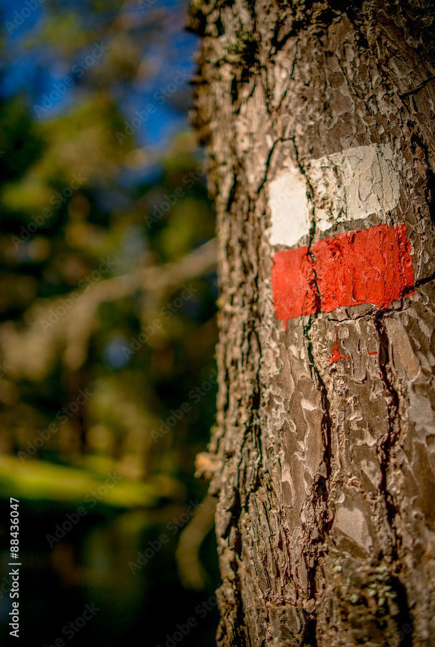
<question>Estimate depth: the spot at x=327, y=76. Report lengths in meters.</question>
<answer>0.328 m.</answer>
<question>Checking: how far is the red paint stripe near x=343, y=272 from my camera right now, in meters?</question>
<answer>0.311 m.</answer>
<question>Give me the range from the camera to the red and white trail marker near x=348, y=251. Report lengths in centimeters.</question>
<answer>31.1 cm.</answer>
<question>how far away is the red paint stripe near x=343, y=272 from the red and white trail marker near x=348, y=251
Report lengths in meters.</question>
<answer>0.015 m.</answer>
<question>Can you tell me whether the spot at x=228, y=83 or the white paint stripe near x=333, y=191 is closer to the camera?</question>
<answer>The white paint stripe near x=333, y=191.</answer>
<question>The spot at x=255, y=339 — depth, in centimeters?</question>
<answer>35.3 cm.</answer>
